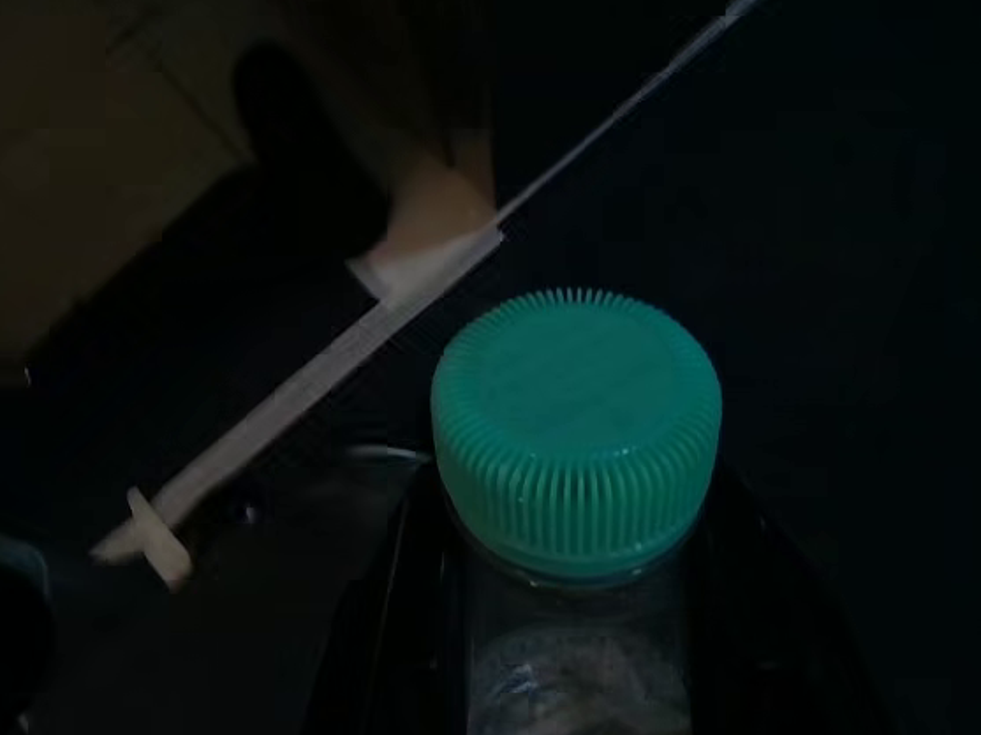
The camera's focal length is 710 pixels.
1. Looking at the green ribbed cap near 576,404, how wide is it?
2.8 centimetres.
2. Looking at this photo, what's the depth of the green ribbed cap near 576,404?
7.1 centimetres.
